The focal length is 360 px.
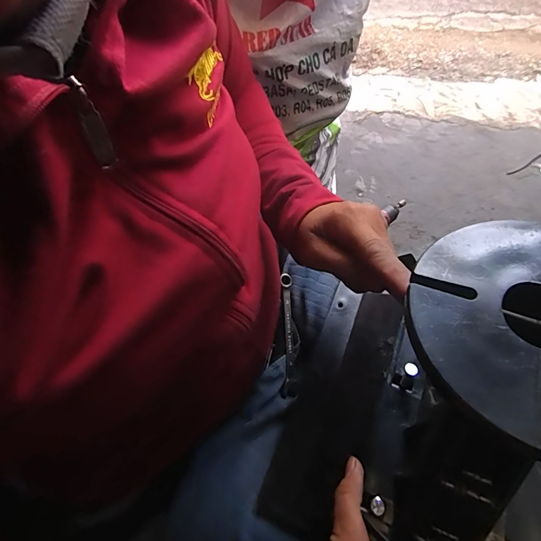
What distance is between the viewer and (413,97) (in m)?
1.494

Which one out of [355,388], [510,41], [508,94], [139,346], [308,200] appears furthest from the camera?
[510,41]

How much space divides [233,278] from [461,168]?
1.254 metres

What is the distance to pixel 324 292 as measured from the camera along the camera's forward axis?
0.422m

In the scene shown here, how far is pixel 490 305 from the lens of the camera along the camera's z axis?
168 millimetres

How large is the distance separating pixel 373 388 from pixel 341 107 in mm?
452

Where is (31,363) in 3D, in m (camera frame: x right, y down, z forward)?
(-0.099, 0.038, 0.152)

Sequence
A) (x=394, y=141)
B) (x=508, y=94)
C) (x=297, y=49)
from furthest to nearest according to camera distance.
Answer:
(x=508, y=94) → (x=394, y=141) → (x=297, y=49)

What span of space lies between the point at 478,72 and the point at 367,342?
6.824 ft

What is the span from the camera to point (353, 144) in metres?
1.244

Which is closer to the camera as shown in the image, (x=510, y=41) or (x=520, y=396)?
(x=520, y=396)

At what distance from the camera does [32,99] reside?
123 mm

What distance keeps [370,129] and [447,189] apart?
38.0 centimetres

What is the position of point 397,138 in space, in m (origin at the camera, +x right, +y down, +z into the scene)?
(0.476, -0.494, 1.300)

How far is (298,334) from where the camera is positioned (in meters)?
0.422

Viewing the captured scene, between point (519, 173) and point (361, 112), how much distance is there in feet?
2.005

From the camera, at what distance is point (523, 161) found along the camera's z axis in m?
1.271

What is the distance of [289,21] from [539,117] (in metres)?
1.482

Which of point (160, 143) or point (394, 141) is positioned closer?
point (160, 143)

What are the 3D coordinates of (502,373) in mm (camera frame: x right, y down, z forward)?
(99, 44, 152)

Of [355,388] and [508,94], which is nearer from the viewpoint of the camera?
[355,388]

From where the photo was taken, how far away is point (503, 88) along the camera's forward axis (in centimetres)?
164.4

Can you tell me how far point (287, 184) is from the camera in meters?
0.322
